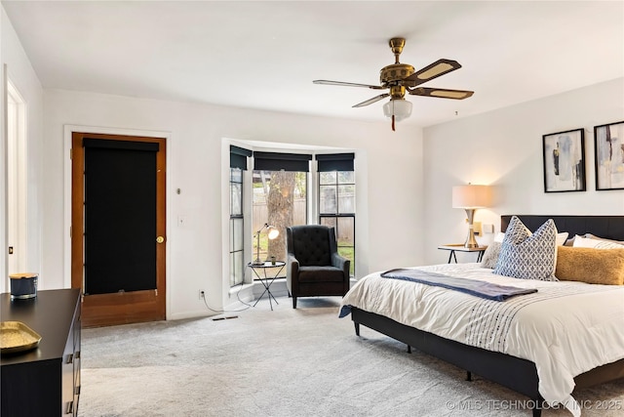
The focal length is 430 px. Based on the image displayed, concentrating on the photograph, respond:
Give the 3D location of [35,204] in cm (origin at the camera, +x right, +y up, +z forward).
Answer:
(-251, 4, 389)

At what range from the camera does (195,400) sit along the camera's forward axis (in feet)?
9.07

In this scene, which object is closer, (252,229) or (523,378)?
(523,378)

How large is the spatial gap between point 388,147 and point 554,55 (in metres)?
2.93

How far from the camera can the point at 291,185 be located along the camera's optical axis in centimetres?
648

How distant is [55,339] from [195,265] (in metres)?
3.44

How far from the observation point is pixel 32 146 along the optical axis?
3748mm

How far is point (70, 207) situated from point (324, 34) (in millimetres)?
3154

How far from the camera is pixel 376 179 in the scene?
6.20m

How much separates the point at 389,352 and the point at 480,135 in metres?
3.28

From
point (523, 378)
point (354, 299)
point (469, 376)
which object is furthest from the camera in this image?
point (354, 299)

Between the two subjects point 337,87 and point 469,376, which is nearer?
point 469,376

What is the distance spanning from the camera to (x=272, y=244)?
6.39 m

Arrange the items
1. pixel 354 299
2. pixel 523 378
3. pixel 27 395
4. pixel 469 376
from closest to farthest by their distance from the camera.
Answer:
pixel 27 395 → pixel 523 378 → pixel 469 376 → pixel 354 299

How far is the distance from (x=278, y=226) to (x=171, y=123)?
2266 millimetres

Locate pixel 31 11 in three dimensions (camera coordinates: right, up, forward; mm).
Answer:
(-1749, 1229, 2672)

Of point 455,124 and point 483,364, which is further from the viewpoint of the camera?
point 455,124

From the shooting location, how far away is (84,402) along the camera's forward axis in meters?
2.74

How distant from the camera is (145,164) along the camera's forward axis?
4766mm

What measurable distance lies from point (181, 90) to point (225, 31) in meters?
1.61

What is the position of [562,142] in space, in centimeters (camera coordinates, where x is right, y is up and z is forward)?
(268, 71, 459)

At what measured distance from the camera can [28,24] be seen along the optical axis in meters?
2.87

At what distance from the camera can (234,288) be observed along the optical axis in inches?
223
